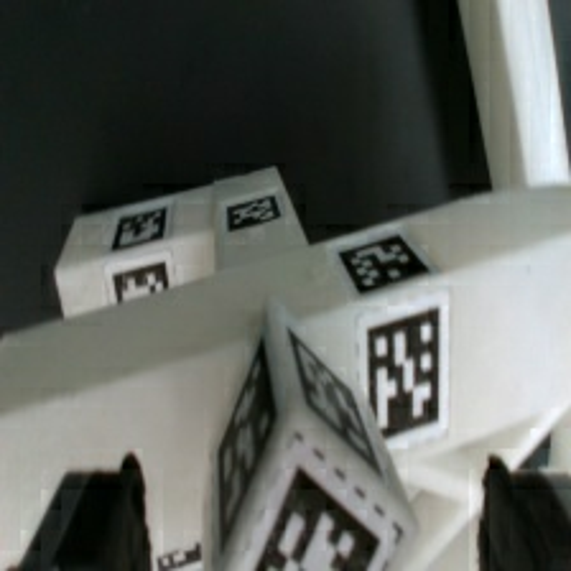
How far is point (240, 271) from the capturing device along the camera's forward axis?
0.118 metres

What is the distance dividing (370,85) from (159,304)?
0.400ft

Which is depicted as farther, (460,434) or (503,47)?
(503,47)

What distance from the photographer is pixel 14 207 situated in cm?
17.4

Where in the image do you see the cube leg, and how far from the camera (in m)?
[319, 460], 0.069 m

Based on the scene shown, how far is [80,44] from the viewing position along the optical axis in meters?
0.167

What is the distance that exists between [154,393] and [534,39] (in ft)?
0.550

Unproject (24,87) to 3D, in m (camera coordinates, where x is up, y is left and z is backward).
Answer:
(0.045, 0.109, -0.166)

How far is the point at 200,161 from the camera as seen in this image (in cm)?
18.3

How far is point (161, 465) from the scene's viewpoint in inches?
3.82

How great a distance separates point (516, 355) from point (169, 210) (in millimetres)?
132

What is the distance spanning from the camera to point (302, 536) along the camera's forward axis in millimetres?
72

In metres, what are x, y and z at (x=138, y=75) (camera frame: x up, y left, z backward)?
(0.049, 0.064, -0.172)

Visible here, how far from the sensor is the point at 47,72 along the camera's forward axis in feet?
0.546

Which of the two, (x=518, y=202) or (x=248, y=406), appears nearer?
(x=248, y=406)

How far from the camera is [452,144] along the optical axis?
203mm

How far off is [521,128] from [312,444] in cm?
15.6

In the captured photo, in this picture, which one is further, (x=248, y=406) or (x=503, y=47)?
(x=503, y=47)
